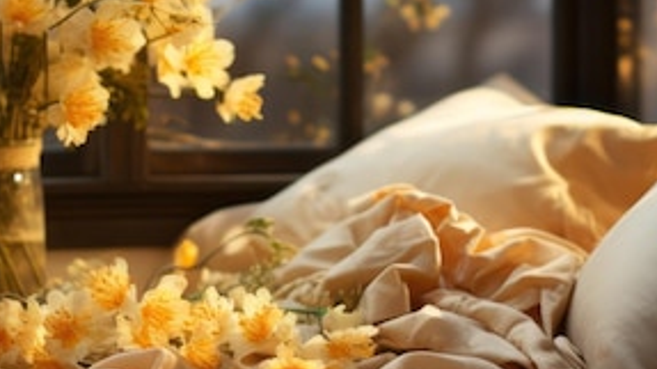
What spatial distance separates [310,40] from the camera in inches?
166

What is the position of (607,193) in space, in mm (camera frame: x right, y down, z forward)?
(465, 15, 3411)

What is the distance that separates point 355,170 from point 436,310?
0.88 m

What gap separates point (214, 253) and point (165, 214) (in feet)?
2.13

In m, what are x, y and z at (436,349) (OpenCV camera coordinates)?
(0.15, 0.23, 2.81)

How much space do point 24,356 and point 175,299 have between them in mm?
217

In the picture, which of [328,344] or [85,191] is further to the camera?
[85,191]

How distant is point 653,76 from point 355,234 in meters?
0.97

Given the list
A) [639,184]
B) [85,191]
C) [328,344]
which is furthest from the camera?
[85,191]

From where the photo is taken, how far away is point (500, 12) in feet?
14.1

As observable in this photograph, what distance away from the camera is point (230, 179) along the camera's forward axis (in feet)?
13.4

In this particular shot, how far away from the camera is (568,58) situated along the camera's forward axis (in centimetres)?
429

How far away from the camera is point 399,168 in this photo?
363cm

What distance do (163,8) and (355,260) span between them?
0.48 meters

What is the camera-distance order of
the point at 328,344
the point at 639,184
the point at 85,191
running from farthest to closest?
1. the point at 85,191
2. the point at 639,184
3. the point at 328,344

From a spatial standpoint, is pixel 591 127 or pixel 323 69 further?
pixel 323 69

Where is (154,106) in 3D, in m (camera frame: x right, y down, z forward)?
(-0.35, -0.16, 4.12)

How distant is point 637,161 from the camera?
3.40 meters

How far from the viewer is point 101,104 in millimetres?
3066

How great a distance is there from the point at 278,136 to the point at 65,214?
1.58 ft

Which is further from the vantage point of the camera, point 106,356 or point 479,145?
point 479,145

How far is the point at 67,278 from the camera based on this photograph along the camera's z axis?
159 inches

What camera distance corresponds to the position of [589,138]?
3.44 meters
